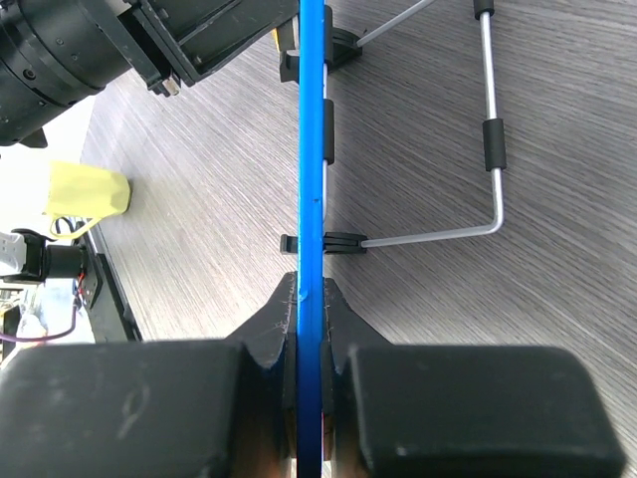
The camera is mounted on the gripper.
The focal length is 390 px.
Q: I'd like the distance from the camera to the point at (453, 374). I need it in mm. Just the number.
A: 33
Q: How much distance separates the camera from the point at (254, 319), in mm? Just the number.
A: 100
Q: Camera distance of the point at (273, 147), in mm? Just the number.
A: 364
Q: Which of the point at (115, 151) and the point at (272, 199) is at the front, depth-wise?
A: point at (272, 199)
